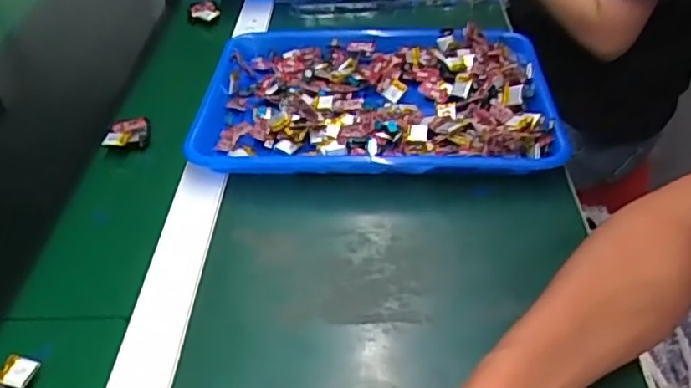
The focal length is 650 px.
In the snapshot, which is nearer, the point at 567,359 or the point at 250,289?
the point at 567,359

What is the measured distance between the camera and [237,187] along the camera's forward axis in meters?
0.571

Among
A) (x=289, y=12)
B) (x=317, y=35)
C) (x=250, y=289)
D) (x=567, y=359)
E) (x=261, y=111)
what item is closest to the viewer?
(x=567, y=359)

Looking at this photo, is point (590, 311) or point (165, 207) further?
point (165, 207)

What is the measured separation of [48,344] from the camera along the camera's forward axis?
44.0 cm

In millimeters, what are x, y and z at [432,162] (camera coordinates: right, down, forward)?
(72, -26, 541)

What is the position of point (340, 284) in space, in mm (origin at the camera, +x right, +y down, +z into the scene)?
(-4, 67, 477)

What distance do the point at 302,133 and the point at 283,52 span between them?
155 mm

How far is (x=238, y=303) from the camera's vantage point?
1.482ft

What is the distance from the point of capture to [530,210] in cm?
52.7

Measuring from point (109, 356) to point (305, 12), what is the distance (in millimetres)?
538

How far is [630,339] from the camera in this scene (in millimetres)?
390

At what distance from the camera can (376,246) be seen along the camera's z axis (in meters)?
0.505

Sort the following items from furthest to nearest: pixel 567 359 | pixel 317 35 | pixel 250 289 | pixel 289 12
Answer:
pixel 289 12
pixel 317 35
pixel 250 289
pixel 567 359

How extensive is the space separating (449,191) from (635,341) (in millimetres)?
210

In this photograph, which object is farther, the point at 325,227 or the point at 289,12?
the point at 289,12

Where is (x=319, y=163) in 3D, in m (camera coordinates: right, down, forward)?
(-0.022, -0.026, 0.554)

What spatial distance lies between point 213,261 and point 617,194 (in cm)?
72.9

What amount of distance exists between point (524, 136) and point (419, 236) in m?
0.136

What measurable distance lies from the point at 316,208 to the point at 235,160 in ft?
0.267

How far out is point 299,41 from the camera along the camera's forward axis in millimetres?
730

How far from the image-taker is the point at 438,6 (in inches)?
33.11

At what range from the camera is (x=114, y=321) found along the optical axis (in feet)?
1.508
